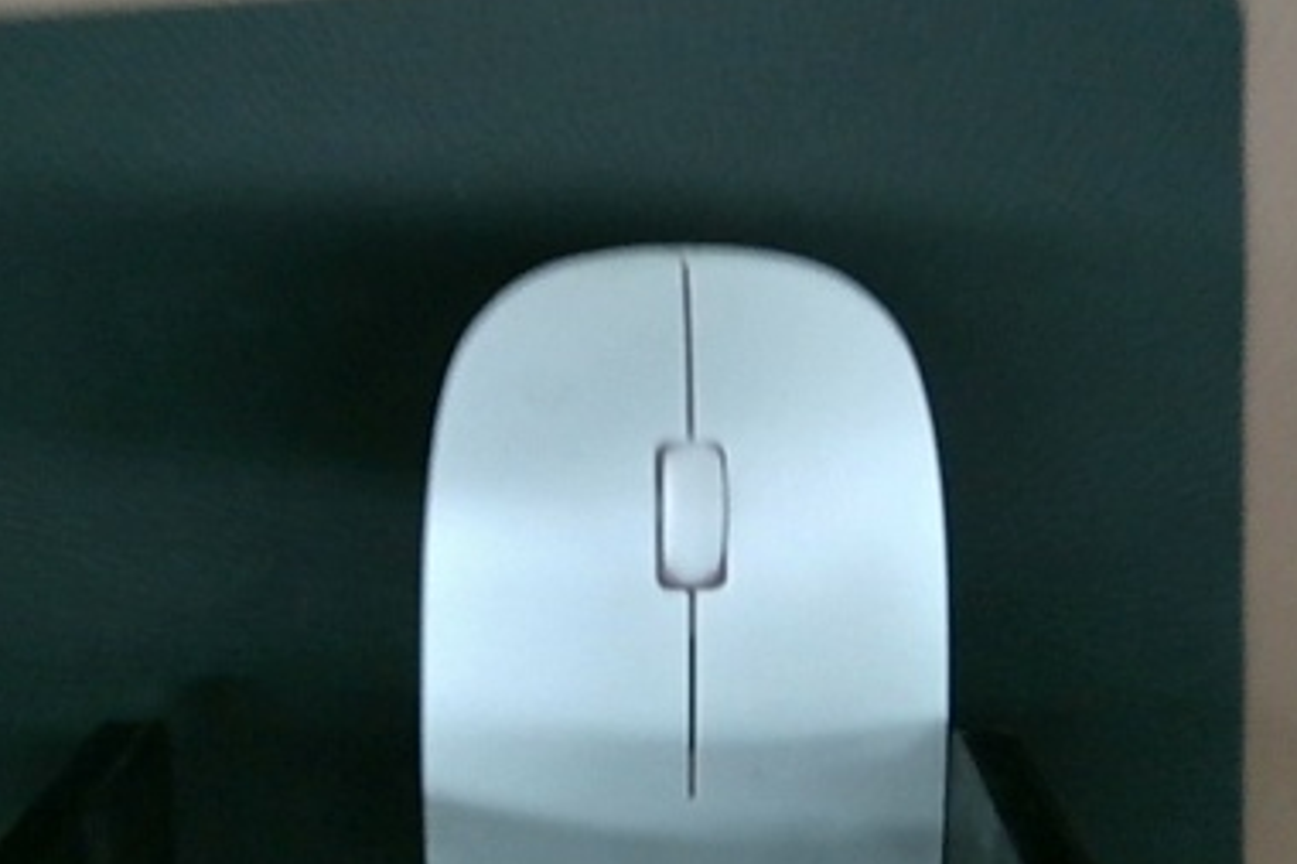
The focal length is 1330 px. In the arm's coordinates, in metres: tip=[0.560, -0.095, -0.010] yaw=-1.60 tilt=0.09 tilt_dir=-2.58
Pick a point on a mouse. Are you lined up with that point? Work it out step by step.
Mouse: at (687, 633)
Spot straight below the gripper: (562, 757)
Error right in the image: about 0.015 m
Error up in the image: about 0.022 m
Image right, in the arm's axes = (cos(yaw), sin(yaw)) = (cos(-1.60), sin(-1.60)) = (-0.029, -1.000)
Image up, in the arm's axes = (-sin(yaw), cos(yaw)) = (1.000, -0.029)
Move = error right * image right + error up * image up = 0.015 * (-0.029, -1.000) + 0.022 * (1.000, -0.029) = (0.022, -0.016) m
Target = tip + move = (0.560, -0.095) + (0.022, -0.016) = (0.582, -0.111) m
Length of the move = sqrt(0.022^2 + (-0.016)^2) = 0.027 m
Lined up (within 0.02 m)? 0.027 >= 0.02, so no
